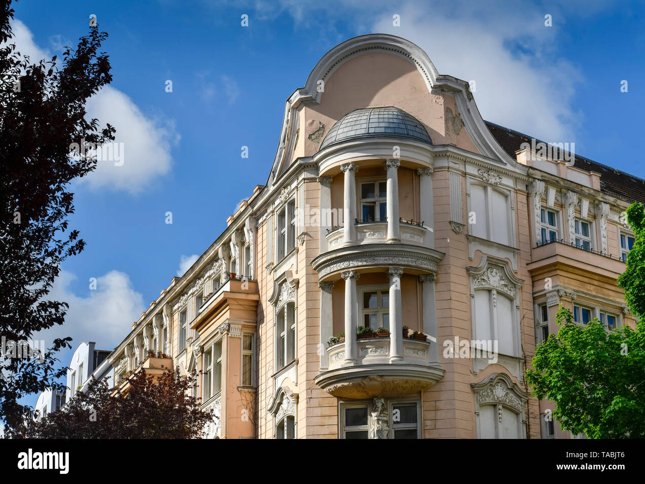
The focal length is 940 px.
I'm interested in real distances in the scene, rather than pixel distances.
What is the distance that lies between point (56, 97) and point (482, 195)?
1958 centimetres

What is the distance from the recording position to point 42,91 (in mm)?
15876

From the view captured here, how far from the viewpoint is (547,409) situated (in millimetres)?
31385

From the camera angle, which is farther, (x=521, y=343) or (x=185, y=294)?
(x=185, y=294)

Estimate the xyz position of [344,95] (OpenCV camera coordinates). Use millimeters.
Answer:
(786, -5272, 33845)

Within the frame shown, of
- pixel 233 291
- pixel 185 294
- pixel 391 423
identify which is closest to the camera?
pixel 391 423

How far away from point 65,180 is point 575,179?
79.6ft

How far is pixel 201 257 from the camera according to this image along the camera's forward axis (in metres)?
44.5

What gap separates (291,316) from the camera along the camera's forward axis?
33030mm

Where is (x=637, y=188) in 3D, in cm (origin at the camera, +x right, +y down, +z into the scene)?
(1397, -237, 4161)

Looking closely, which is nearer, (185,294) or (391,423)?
(391,423)

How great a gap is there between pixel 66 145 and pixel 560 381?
49.6 ft

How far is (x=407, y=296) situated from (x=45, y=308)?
1621 centimetres

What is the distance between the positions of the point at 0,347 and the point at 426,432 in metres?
16.4

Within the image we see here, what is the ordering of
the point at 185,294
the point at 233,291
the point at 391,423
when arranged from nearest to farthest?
1. the point at 391,423
2. the point at 233,291
3. the point at 185,294

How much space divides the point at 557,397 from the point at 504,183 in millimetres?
10534

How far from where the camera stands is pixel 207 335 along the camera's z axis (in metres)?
38.8

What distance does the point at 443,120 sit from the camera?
32.8 metres

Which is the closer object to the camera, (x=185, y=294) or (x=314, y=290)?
(x=314, y=290)

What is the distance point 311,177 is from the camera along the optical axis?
32.7 metres

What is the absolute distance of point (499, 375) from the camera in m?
30.5

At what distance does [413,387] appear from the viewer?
29.1m

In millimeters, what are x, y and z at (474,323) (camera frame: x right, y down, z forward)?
(4993, 2688, 30835)
